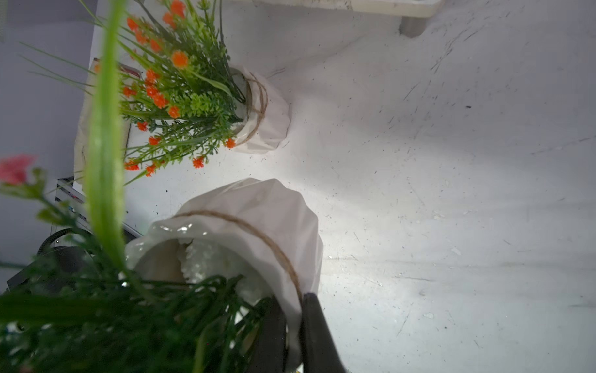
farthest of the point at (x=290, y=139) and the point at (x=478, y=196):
point at (x=290, y=139)
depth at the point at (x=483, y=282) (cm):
23.0
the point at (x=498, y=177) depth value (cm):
22.1
